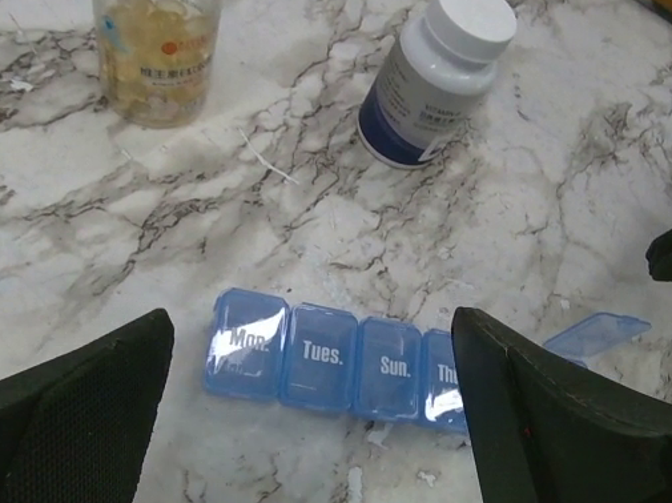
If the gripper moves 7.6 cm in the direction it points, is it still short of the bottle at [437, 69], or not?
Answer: yes
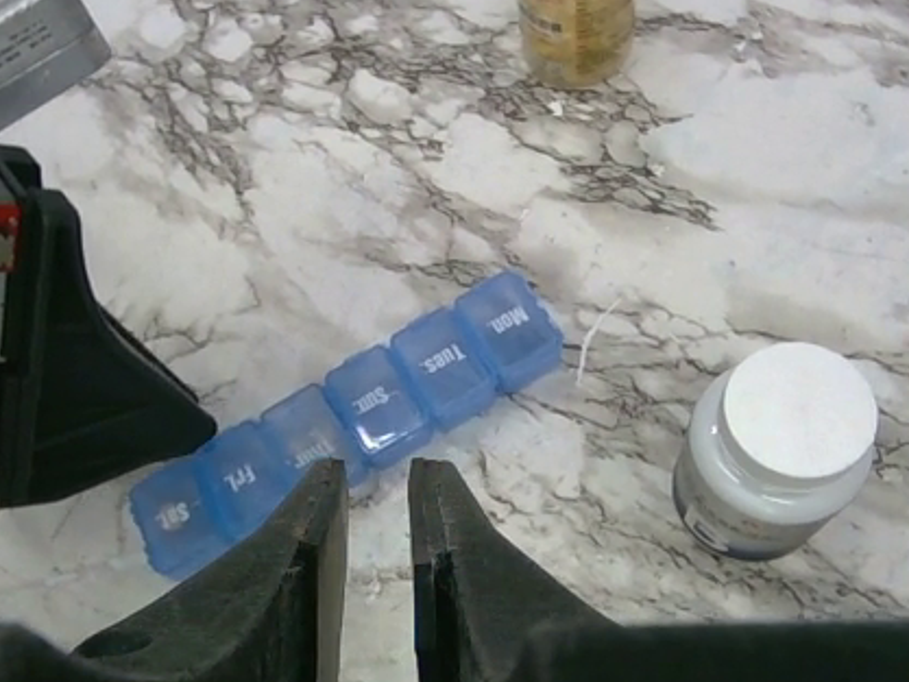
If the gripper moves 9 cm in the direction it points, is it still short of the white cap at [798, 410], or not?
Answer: no
